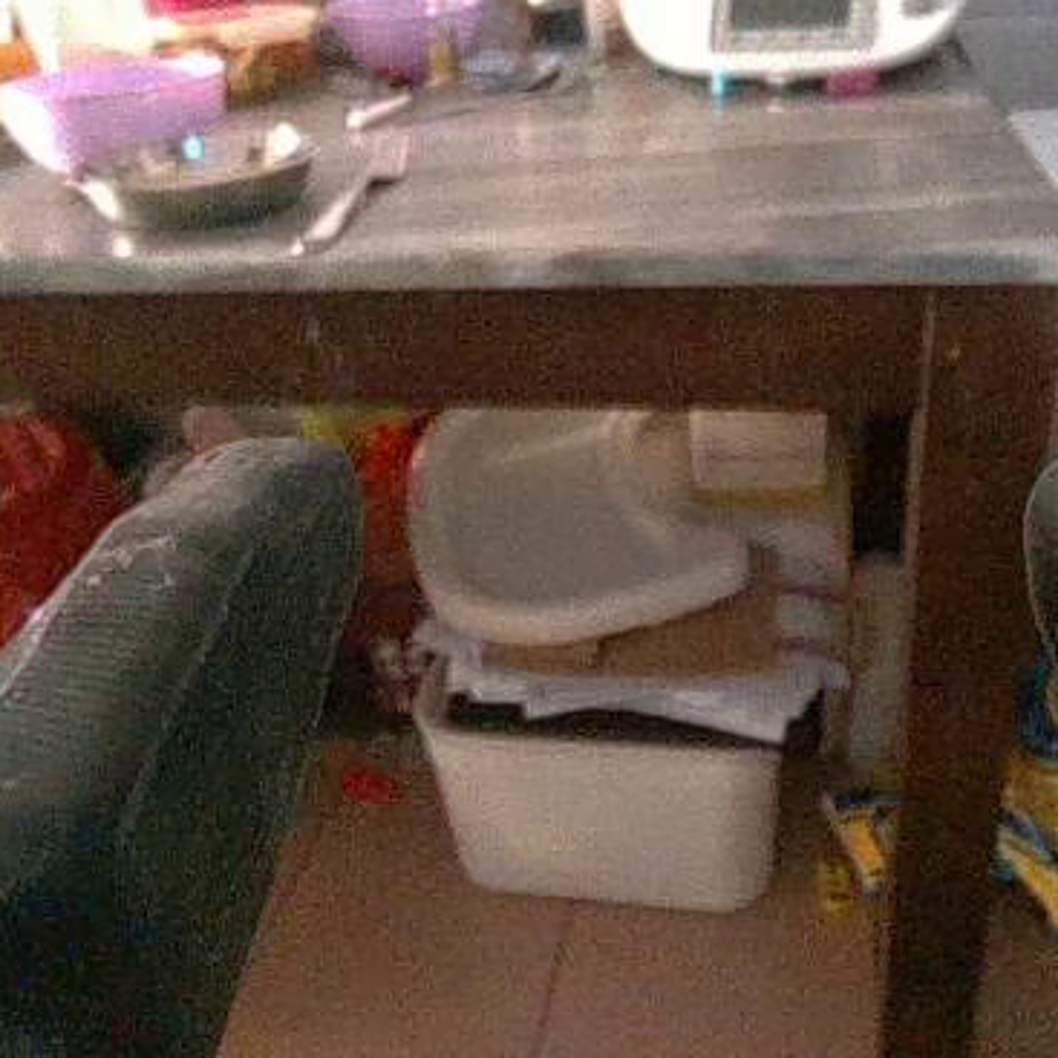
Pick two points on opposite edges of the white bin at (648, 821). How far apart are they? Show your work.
Actual size ~ 30.9 cm
Edge pixels: (436, 773), (771, 849)
Size in pixels = sqrt((771 - 436)**2 + (849 - 773)**2) = 344 px
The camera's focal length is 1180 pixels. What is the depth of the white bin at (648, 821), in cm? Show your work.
Depth = focal length * actual size / size in pixels = 1180 * 30.9 / 344 = 106.0 cm
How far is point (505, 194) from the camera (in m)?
0.663
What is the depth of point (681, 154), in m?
0.729
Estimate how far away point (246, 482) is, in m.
0.086
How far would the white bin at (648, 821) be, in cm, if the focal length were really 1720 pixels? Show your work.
Depth = focal length * actual size / size in pixels = 1720 * 30.9 / 344 = 154.5 cm
